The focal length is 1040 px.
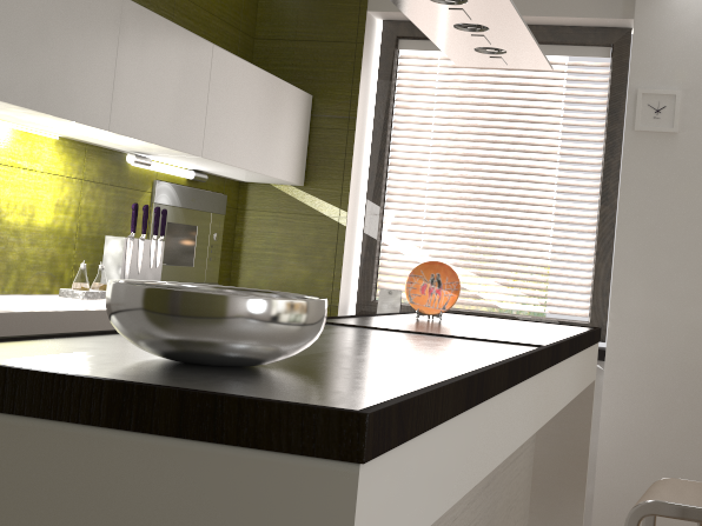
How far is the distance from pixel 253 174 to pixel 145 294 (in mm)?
3179

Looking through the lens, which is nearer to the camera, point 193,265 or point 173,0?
point 173,0

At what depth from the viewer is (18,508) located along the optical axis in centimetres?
124

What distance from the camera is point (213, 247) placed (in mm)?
4831

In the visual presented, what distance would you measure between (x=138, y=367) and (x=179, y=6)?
10.6 feet

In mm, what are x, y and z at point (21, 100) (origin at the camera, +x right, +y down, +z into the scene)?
(-894, -444, 2912)

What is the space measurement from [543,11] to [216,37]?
1.47m

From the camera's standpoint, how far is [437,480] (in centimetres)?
147

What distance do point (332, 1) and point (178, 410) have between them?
4.02m

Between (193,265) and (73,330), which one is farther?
(193,265)

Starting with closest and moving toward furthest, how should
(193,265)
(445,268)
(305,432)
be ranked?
(305,432), (445,268), (193,265)

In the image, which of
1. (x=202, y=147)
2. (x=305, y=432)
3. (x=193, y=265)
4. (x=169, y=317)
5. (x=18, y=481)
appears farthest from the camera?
(x=193, y=265)

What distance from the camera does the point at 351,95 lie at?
491 cm

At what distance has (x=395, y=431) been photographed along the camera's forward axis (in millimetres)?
1211

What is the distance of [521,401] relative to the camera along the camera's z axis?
2.15 m

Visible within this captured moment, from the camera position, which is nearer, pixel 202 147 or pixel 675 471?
pixel 202 147

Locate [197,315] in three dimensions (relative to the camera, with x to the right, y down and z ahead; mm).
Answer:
(-197, 68, 1370)

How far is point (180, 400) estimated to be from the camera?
1.17 m

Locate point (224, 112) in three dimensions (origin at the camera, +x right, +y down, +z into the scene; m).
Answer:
(-0.49, -0.59, 4.08)

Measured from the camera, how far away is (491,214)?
4.87m

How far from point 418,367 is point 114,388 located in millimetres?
633

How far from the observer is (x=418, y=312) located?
3.40 metres

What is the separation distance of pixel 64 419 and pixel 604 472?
3.53 m
